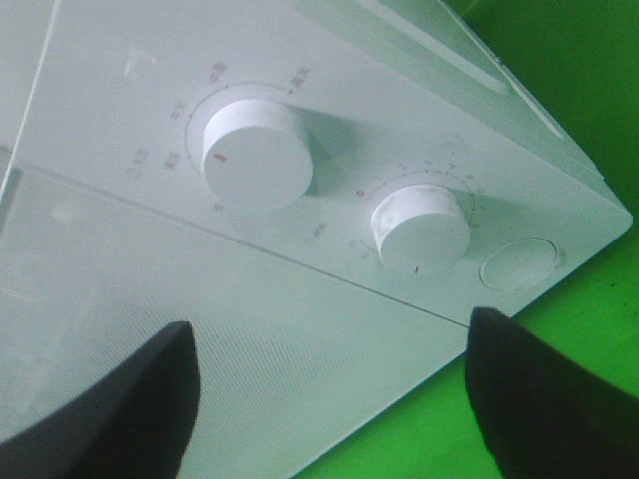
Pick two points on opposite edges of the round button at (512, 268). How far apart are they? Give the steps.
True size ≈ 3.3 cm
Edges: (485, 283), (555, 247)
Size in pixels = √((555 − 485)² + (283 − 247)²) = 79 px
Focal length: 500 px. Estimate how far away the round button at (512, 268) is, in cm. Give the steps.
Depth = focal length × true size ÷ size in pixels = 500 × 3.3 ÷ 79 = 20.9 cm
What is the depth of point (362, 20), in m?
0.17
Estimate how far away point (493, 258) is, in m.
0.22
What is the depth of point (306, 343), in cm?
25.8
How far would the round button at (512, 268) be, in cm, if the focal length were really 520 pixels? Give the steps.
Depth = focal length × true size ÷ size in pixels = 520 × 3.3 ÷ 79 = 21.7 cm
